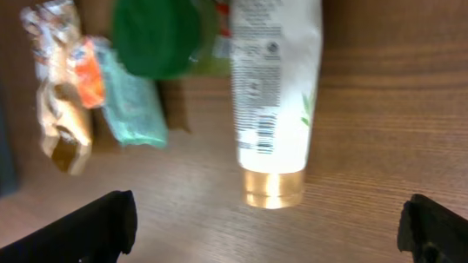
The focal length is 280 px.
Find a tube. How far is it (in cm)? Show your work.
Position in the image: (277, 16)
Endpoints: (232, 79), (317, 79)
Span in pixels = 317 − 232 = 85 px
Physical span ≈ 5.9 cm
Depth = focal length × physical span / span in pixels = 280 × 5.9 / 85 = 19.4 cm
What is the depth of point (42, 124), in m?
0.474
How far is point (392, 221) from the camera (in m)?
0.196
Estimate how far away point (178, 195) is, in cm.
31.3
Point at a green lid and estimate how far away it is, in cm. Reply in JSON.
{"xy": [157, 19], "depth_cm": 17.1}
